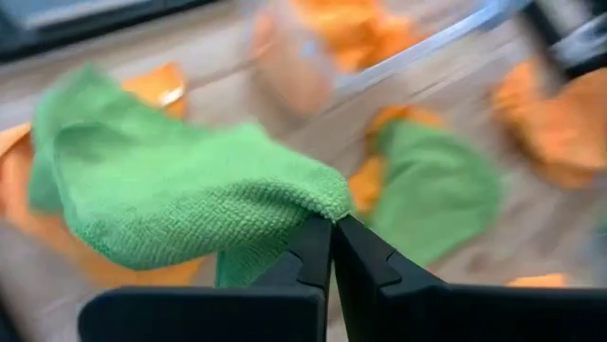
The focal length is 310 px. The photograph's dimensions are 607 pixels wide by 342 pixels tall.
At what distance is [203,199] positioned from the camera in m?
0.11

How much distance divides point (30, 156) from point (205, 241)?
0.26m

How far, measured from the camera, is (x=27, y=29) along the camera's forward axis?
304mm

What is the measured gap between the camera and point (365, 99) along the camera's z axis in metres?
0.43

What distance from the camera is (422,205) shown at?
376 millimetres

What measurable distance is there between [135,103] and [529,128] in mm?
552

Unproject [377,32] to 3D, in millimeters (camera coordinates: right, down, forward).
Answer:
(76, -149, 323)

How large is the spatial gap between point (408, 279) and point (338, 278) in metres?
0.03

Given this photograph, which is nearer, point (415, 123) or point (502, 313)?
point (502, 313)

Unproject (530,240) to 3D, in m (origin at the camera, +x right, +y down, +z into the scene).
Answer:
(0.338, 0.101, 0.457)

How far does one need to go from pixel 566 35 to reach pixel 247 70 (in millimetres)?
637

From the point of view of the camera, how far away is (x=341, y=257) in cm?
8.5

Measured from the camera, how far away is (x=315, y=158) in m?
0.38

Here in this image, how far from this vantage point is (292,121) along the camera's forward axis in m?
0.39

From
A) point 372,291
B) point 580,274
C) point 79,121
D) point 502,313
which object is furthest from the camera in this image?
point 580,274

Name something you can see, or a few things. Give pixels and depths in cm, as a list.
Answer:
- orange towel (19, 190): 26.0 cm
- green towel (318, 201): 9.8 cm

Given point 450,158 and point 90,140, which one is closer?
point 90,140

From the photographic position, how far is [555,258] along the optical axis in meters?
0.46
